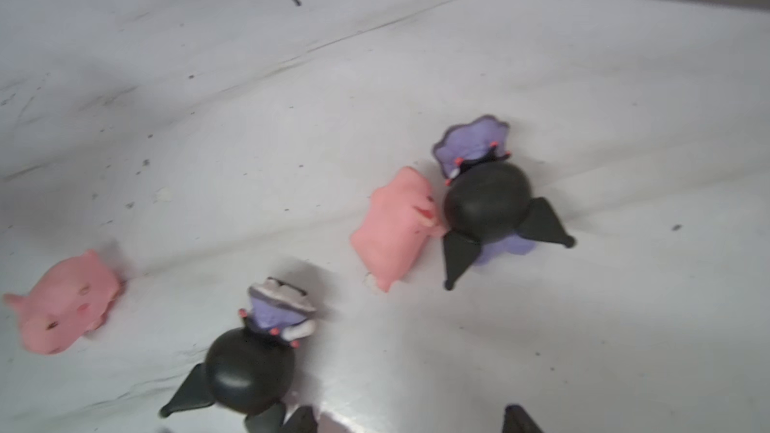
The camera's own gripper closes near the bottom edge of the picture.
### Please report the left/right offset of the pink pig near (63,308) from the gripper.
16.9cm left

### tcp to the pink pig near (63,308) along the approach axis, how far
7.0cm

